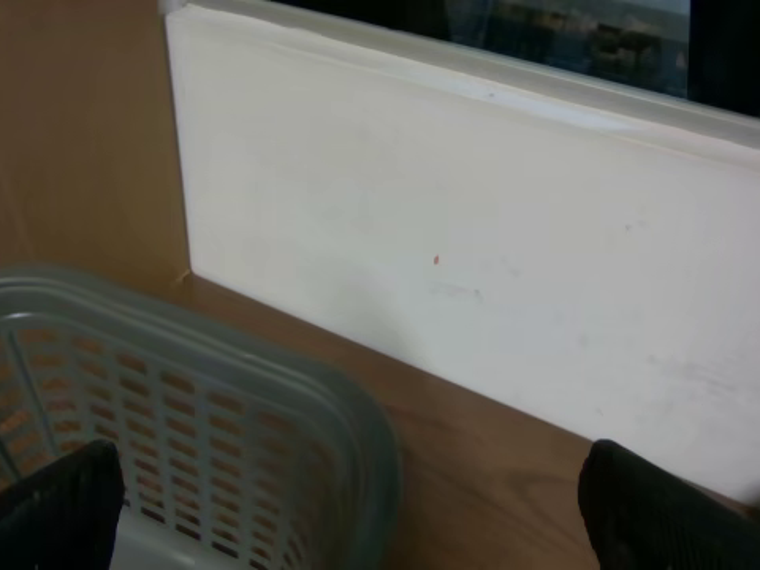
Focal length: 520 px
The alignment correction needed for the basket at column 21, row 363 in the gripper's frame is 22 centimeters to the left and 12 centimeters down.
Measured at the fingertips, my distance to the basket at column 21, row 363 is 33 centimeters.
